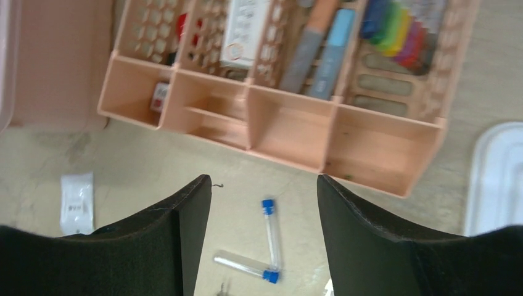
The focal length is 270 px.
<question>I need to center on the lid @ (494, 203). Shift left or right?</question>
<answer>Right.</answer>
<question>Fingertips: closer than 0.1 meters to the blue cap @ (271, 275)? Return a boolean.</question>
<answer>False</answer>
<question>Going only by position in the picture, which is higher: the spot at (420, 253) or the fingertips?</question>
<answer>The fingertips.</answer>
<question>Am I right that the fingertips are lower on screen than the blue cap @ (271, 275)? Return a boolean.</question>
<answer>False.</answer>
